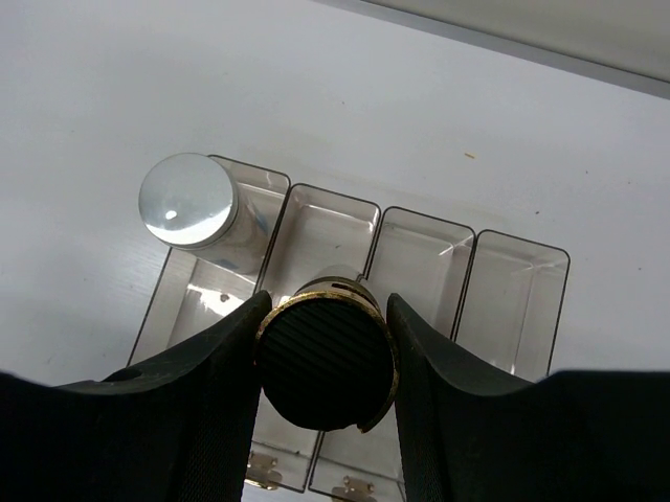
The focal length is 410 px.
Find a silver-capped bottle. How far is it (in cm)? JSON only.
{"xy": [188, 199], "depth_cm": 24.1}
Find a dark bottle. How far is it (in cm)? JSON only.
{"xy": [327, 368], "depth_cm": 11.0}
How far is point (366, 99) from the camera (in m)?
0.416
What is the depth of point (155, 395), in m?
0.062
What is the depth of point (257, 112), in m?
0.412
